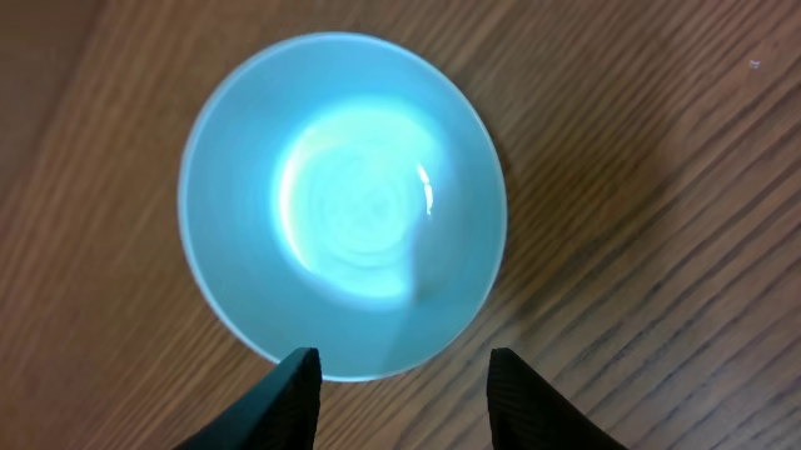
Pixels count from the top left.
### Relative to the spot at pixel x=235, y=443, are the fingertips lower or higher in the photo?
higher

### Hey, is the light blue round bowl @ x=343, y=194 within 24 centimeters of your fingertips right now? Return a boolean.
true

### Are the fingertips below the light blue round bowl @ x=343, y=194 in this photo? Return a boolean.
true

